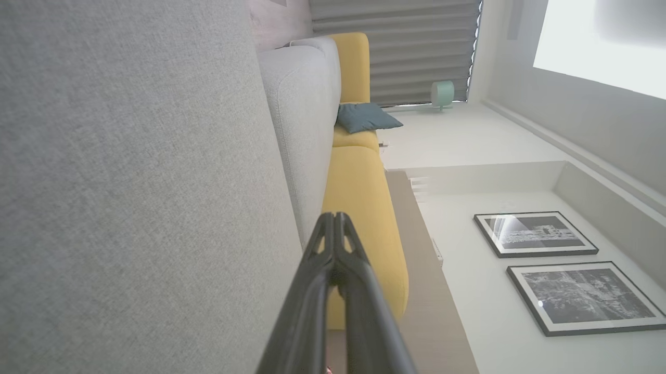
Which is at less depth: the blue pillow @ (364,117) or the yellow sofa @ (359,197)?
It's the yellow sofa.
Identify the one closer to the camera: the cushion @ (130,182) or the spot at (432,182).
The cushion @ (130,182).
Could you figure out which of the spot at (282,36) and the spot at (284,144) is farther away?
Looks like the spot at (282,36).
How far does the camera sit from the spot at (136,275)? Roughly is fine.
It's about 6 inches away.
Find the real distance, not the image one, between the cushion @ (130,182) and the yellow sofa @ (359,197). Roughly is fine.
Roughly 42 inches in a straight line.
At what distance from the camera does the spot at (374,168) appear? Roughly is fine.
Looks like 58 inches.
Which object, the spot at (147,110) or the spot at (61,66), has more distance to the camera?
The spot at (147,110) is further.
